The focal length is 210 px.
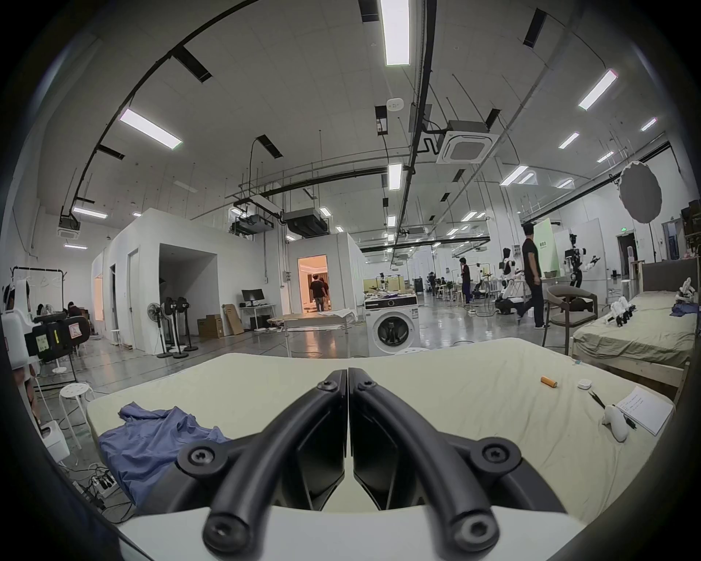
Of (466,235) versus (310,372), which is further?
(466,235)

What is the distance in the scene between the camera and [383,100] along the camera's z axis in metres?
3.785

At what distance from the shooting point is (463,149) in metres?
2.984

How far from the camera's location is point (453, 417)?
1.566ft

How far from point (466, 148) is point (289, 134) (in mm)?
4524

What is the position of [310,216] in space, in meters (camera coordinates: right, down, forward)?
(-1.254, -2.008, 6.159)

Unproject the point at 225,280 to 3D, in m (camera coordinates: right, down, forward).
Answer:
(-3.679, -0.015, 5.382)

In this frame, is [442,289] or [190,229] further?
[442,289]

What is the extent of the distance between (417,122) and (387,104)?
100.9cm

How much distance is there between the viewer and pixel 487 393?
0.541 m

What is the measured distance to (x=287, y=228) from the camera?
7.693 m

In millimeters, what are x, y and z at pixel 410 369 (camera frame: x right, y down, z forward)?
(285, 424, 916)

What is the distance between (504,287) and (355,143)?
580.3 centimetres

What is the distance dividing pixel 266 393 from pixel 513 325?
4.116m

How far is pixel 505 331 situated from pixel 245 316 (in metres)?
6.768

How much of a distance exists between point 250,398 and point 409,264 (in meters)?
8.395

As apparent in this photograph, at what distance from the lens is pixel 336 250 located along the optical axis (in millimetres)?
7535

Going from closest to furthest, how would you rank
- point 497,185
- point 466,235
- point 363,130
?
point 363,130 → point 497,185 → point 466,235

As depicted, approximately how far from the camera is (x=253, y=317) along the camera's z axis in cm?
599.8

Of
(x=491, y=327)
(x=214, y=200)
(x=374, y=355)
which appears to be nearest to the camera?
(x=374, y=355)

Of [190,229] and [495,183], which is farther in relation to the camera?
[495,183]

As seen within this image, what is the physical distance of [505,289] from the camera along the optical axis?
4117 mm

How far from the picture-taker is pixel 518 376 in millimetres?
573
